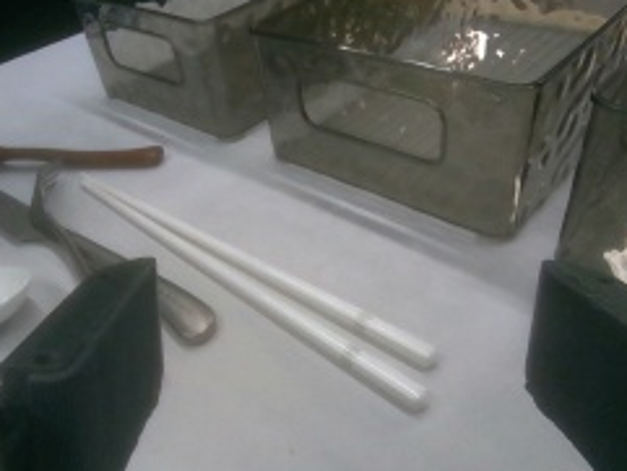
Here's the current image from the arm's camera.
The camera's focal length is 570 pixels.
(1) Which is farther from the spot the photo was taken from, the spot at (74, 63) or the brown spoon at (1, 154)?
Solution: spot at (74, 63)
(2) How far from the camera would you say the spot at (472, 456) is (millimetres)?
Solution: 183
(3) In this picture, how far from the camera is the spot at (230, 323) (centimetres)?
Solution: 23.9
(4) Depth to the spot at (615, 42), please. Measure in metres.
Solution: 0.262
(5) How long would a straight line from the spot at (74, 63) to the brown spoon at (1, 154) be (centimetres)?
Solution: 17.2
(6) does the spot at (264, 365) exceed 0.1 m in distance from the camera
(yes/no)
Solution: yes
